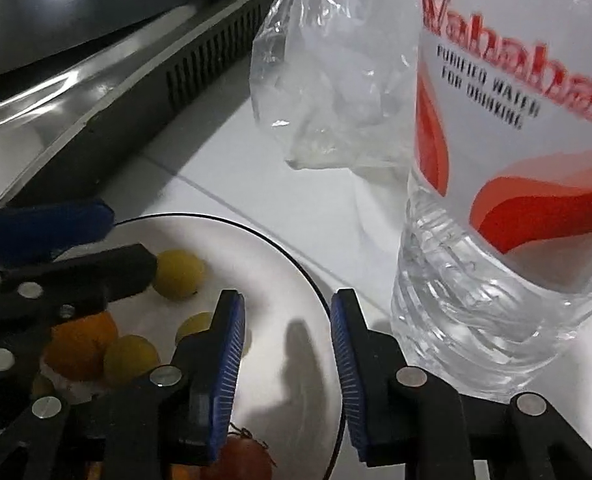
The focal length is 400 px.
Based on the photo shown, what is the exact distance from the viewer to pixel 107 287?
12.0 centimetres

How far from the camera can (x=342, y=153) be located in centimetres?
24.2

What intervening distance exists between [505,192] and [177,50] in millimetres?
234

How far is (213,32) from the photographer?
0.858 feet

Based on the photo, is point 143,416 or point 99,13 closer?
point 143,416

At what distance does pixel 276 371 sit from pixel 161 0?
258 millimetres

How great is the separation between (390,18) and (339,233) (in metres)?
0.124

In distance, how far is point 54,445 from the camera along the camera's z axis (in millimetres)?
59

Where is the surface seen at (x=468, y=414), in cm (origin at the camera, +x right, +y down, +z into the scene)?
(3.7, 3.8, 7.5)

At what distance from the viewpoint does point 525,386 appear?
0.485 ft

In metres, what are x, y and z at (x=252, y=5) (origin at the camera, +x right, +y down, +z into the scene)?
(-0.036, -0.193, 0.290)

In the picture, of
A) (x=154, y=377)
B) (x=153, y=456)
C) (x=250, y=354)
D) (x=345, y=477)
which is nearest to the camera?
(x=153, y=456)

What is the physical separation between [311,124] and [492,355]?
0.172 m

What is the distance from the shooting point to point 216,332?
0.102m

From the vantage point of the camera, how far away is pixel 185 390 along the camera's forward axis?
0.264 feet

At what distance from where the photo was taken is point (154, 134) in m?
0.289

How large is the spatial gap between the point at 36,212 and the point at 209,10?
0.213m

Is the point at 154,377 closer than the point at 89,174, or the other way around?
the point at 154,377

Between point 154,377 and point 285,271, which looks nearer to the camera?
point 154,377

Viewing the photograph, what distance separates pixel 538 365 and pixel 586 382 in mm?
73

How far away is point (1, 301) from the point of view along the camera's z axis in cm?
8.5

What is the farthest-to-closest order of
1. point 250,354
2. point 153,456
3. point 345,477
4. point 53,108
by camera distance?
point 53,108 → point 250,354 → point 345,477 → point 153,456

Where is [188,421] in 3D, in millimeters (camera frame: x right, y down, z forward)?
(-22, 38, 75)
